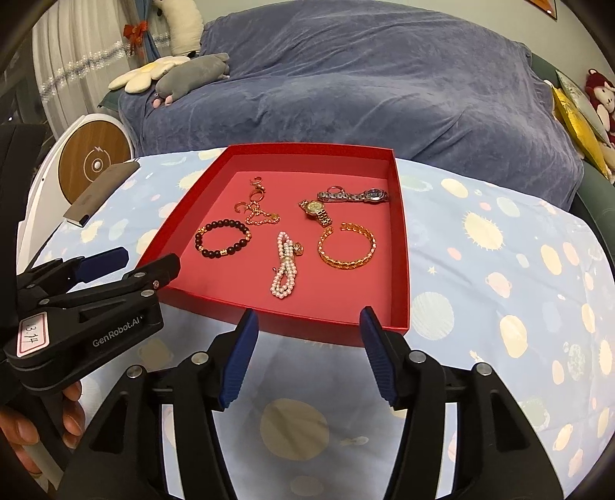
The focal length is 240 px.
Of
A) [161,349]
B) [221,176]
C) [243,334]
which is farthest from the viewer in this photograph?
[221,176]

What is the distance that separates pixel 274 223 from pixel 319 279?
0.093 m

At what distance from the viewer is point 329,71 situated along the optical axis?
2.755ft

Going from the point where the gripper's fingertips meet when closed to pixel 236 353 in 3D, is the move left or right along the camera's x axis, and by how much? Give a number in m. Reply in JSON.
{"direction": "left", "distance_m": 0.028}

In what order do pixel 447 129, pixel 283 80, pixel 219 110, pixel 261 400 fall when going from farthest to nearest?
pixel 283 80 → pixel 219 110 → pixel 447 129 → pixel 261 400

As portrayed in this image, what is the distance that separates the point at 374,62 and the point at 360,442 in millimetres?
1217

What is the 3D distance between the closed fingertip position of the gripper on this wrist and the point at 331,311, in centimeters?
7.6

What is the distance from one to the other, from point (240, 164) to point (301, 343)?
28.5cm

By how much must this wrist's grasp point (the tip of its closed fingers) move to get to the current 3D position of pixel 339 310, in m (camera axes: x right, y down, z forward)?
(0.027, 0.016, 0.072)

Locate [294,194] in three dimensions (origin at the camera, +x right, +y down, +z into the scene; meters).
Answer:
(-0.017, -0.073, 0.307)

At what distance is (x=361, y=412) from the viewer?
144 mm

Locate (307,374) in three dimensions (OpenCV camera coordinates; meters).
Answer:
(0.000, 0.098, 0.167)

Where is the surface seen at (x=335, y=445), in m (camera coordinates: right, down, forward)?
(0.020, 0.143, 0.128)

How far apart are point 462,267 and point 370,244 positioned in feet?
0.354

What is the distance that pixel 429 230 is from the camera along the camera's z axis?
0.254m

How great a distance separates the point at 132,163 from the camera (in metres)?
0.430

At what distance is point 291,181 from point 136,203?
0.940 feet

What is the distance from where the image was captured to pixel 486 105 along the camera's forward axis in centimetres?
61.0

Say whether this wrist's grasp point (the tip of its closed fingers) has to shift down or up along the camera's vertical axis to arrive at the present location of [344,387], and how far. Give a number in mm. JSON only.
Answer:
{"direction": "down", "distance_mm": 69}

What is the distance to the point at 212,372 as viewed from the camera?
0.225 ft

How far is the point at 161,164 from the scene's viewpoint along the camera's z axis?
16.68 inches

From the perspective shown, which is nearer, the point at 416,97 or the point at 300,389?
the point at 300,389

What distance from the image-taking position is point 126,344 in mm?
77

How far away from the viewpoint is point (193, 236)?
0.271 m

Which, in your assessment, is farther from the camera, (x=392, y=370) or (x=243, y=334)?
(x=243, y=334)

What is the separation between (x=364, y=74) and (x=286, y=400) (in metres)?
1.108

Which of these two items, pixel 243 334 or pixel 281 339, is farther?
pixel 281 339
